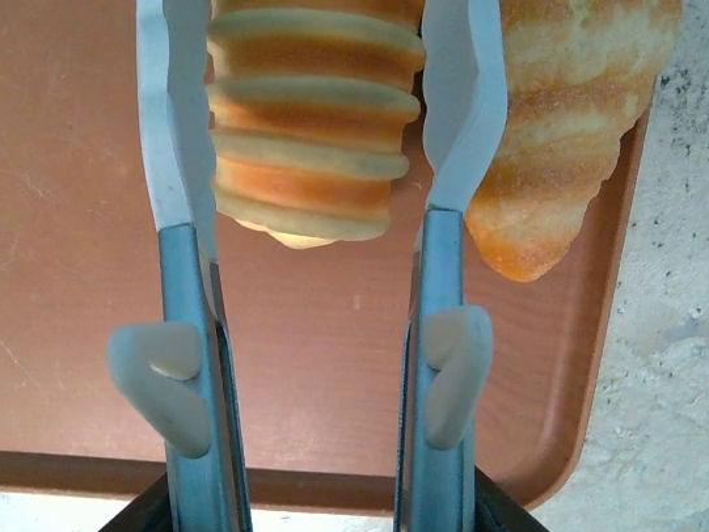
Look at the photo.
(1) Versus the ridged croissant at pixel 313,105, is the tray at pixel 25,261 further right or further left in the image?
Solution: left
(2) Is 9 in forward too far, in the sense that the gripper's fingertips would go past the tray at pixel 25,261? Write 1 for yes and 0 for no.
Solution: 1
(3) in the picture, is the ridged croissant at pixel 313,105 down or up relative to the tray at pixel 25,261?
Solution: up
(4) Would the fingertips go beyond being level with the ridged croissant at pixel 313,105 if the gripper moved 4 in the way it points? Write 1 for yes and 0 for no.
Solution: 1
